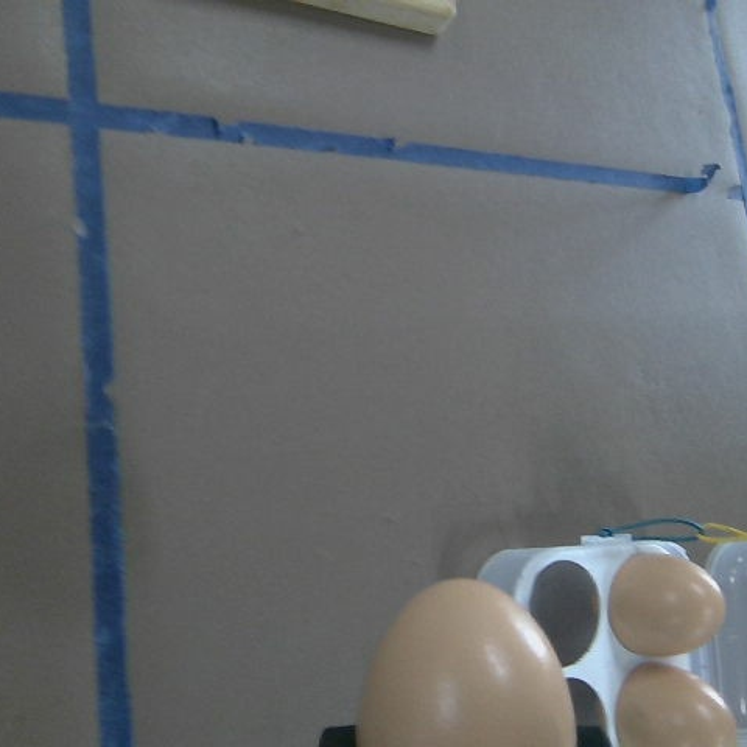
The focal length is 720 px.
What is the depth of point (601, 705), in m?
0.304
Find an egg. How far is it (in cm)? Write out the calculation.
Position in the image: (466, 673)
Edge pixels: (372, 662), (557, 662)
Apparent size = 557 - 372 = 185 px
Actual size ≈ 4.1 cm
Depth = focal length * actual size / apparent size = 720 * 4.1 / 185 = 16.0 cm
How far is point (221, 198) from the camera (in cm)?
28.5
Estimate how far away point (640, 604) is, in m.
0.305
